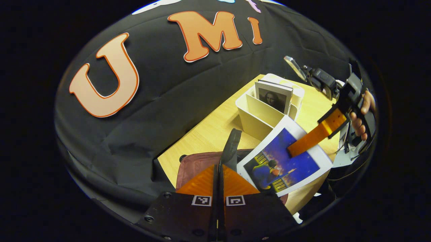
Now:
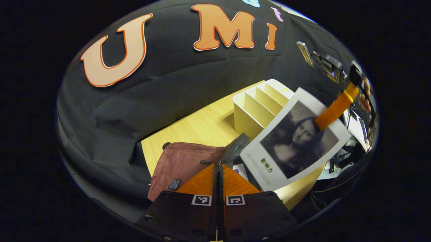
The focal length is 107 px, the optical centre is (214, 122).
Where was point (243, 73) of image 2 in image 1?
[239, 73]
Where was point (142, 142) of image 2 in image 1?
[158, 158]
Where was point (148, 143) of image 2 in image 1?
[165, 158]
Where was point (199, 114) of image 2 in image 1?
[207, 121]
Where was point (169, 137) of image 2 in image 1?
[183, 149]
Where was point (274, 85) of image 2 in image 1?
[272, 79]
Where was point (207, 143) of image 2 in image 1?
[221, 148]
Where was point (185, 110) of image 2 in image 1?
[192, 121]
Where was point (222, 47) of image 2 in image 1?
[212, 53]
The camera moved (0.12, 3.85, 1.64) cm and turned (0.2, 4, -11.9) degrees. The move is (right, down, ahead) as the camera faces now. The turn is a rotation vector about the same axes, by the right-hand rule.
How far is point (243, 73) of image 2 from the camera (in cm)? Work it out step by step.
In image 1: (239, 73)
Lens distortion: too large to triangulate
Depth by eye: about 59.2 cm
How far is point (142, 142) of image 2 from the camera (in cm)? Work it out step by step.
In image 1: (158, 158)
Lens distortion: too large to triangulate
Depth by eye: about 51.4 cm
